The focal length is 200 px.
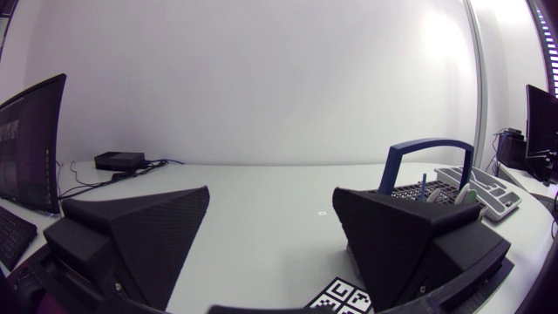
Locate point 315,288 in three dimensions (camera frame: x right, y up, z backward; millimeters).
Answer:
(64, -212, -225)

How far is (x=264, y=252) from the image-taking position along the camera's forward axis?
1.024 feet

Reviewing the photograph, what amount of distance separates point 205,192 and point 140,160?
0.81 meters

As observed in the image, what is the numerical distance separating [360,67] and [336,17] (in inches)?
9.81

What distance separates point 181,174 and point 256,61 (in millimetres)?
523

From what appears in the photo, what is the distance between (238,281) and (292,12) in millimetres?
886

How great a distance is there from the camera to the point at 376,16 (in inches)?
27.45

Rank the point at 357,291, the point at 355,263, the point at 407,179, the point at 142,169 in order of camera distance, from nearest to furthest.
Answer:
the point at 357,291 → the point at 355,263 → the point at 407,179 → the point at 142,169

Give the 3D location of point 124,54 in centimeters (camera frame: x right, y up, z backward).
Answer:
(-70.7, 42.4, -69.1)

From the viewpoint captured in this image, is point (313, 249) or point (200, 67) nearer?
point (313, 249)

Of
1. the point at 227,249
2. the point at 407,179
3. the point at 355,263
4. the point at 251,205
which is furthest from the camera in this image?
the point at 407,179

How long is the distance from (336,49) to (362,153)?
1.555ft

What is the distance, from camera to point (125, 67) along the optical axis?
706 mm

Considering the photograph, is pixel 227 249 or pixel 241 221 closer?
pixel 227 249

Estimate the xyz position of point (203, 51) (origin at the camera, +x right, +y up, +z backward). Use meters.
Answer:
(-0.275, 0.370, -0.717)

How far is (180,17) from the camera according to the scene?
674mm

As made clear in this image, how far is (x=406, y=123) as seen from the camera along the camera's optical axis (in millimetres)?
809

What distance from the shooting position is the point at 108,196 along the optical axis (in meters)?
0.43

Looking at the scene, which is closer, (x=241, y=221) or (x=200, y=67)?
(x=241, y=221)

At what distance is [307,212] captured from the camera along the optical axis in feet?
1.48

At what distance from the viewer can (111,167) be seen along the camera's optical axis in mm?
630

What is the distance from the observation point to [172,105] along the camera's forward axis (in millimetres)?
756

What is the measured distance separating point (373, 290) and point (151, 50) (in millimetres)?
986
